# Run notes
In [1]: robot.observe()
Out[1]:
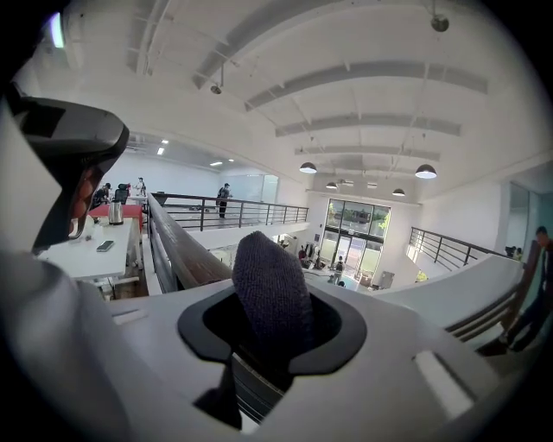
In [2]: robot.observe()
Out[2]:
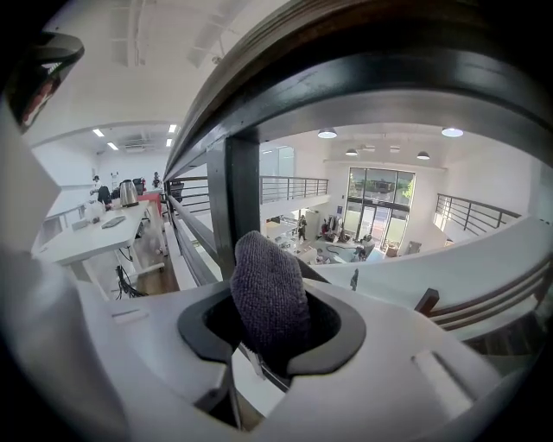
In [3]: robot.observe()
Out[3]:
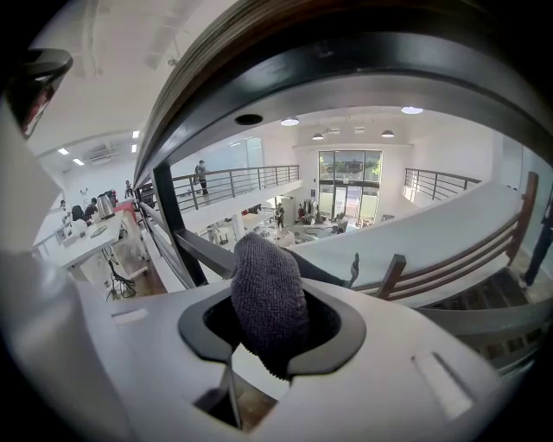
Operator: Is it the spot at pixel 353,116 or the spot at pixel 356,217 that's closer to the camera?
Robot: The nearer one is the spot at pixel 353,116.
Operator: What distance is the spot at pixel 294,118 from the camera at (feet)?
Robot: 8.9 ft, roughly.
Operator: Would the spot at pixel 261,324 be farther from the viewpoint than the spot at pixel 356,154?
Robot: nope
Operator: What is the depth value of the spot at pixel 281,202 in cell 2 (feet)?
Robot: It's 13.7 ft away.
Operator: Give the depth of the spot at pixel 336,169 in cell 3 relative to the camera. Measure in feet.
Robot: It's 20.4 ft away.
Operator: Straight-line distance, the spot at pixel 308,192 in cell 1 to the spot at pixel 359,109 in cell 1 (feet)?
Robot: roughly 17.4 ft
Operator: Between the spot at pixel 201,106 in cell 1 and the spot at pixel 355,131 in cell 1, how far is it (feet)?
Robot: Close to 13.0 ft.
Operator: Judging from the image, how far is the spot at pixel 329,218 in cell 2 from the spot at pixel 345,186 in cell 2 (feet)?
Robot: Best guess: 6.3 ft.
